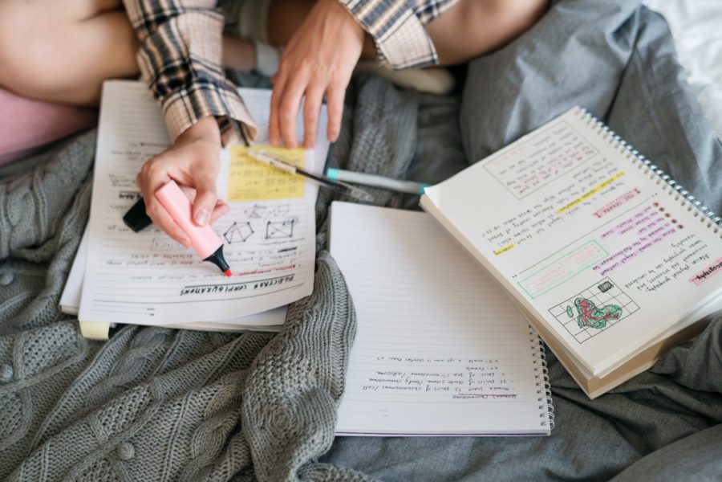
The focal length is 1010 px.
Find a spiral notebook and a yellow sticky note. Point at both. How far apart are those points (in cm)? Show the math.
Spiral notebook: pixel (431, 334), depth: about 89.2 cm
Yellow sticky note: pixel (264, 175), depth: about 98.6 cm
Gap across the image: about 21.4 cm
Depth gap = 98.6 - 89.2 = 9.4 cm
Total distance = sqrt(gap across the image^2 + depth gap^2) = sqrt(21.4^2 + 9.4^2) = 23.4 cm
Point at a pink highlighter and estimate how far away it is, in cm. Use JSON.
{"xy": [193, 230], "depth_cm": 88.5}
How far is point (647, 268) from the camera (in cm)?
85.7
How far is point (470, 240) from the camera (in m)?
0.891
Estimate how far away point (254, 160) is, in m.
0.994
